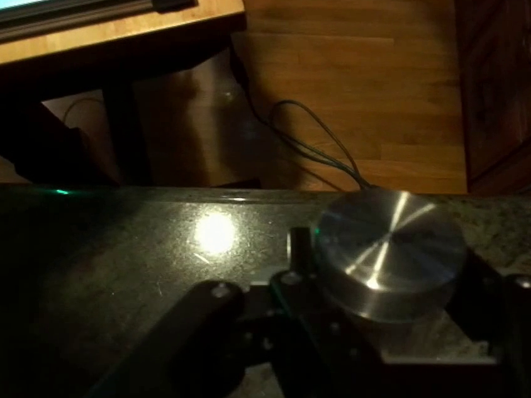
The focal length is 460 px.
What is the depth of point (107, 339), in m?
0.35
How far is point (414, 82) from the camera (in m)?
1.43
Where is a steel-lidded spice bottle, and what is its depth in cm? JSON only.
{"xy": [393, 256], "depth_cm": 13.2}
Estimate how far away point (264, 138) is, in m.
1.35
